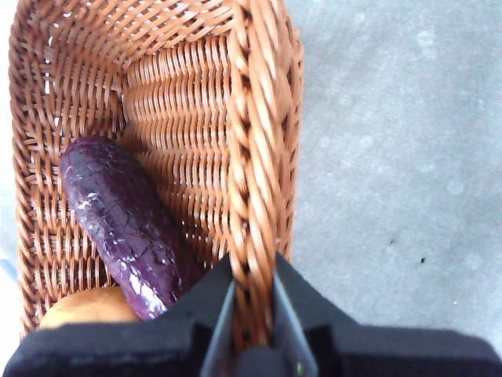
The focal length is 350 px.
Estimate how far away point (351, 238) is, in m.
0.290
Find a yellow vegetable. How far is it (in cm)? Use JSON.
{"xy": [100, 304], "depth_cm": 19.2}
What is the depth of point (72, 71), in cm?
22.2
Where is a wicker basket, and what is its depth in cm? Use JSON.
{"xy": [192, 82], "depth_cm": 20.2}
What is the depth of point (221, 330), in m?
0.090
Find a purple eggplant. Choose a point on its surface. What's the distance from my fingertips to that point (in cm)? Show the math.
Where the fingertips would meet: pixel (256, 255), depth: about 13.4 cm
Purple eggplant: pixel (114, 199), depth: about 18.4 cm
Forward = object depth - fingertip depth = 18.4 - 13.4 = 5.0 cm
Right of the fingertips: about -7.4 cm
Down from the fingertips: about -1.9 cm
Straight-line distance = sqrt(forward^2 + right^2 + down^2) = sqrt(5.0^2 + (-7.4)^2 + (-1.9)^2) = 9.1 cm
